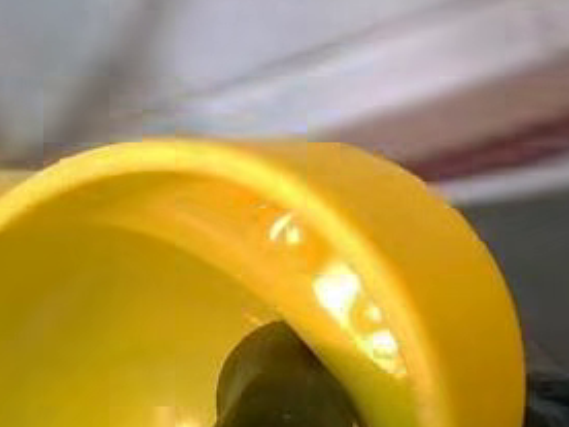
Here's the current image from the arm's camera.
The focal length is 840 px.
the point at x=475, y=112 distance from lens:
364 millimeters
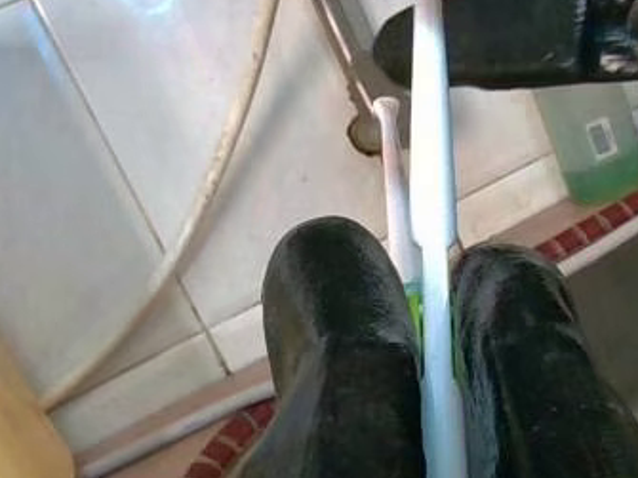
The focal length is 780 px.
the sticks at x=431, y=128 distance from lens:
120 millimeters
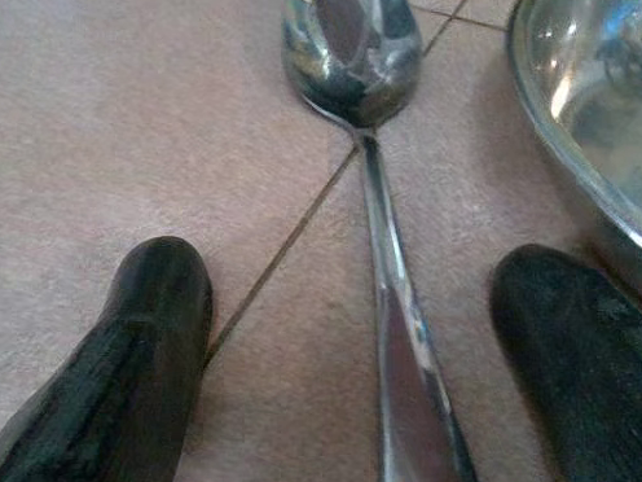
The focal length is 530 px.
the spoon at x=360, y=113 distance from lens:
136 millimeters
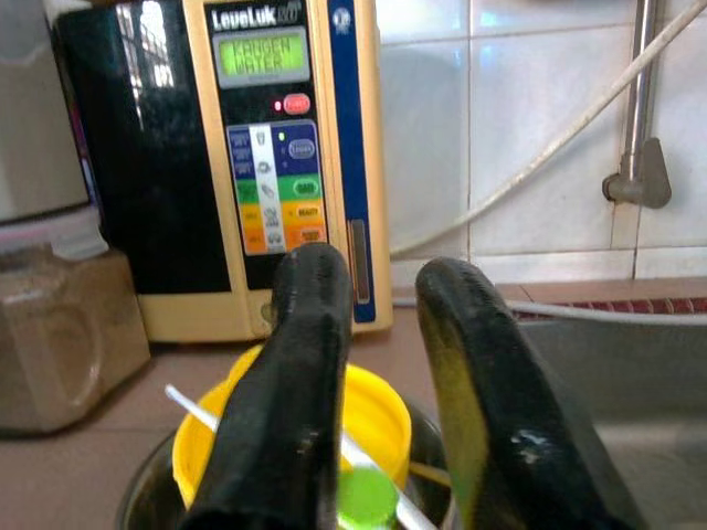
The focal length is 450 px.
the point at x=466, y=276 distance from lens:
92 millimeters
